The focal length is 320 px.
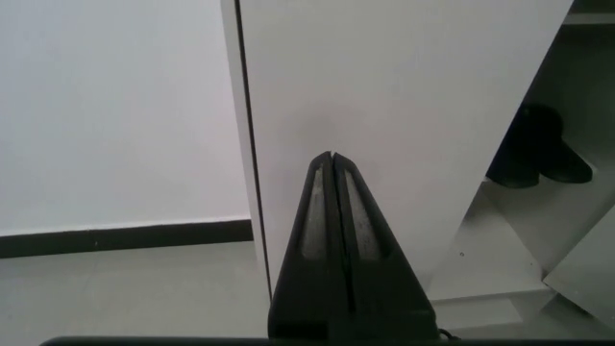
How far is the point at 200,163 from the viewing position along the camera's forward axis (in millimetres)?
584

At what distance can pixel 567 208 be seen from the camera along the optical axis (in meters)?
0.478

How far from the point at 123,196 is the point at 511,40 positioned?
0.653 m

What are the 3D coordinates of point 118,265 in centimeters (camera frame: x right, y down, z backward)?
(-40.3, 19.1, -67.1)

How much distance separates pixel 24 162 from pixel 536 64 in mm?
739

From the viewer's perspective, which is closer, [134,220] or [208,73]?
[208,73]

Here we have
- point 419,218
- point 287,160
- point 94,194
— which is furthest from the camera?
point 94,194

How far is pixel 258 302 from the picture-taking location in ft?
2.038

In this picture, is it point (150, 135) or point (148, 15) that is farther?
point (150, 135)

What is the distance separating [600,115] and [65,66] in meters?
0.749

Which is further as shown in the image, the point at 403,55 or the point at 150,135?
the point at 150,135

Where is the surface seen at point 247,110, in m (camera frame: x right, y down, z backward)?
(-0.043, -0.048, -0.228)

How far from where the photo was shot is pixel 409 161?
28.7 cm

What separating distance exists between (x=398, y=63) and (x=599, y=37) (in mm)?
392

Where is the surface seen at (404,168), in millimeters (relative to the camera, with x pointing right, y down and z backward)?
(90, -8, -292)

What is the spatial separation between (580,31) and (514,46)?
0.333 meters

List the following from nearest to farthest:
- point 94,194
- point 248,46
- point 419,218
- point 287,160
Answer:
point 248,46
point 287,160
point 419,218
point 94,194

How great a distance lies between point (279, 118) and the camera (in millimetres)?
238

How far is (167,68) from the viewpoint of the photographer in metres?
0.467

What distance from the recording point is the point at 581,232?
1.495 feet

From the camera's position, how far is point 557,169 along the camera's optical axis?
1.338 feet

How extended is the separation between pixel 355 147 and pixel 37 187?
2.068 ft

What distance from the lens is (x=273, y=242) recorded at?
32.7 cm
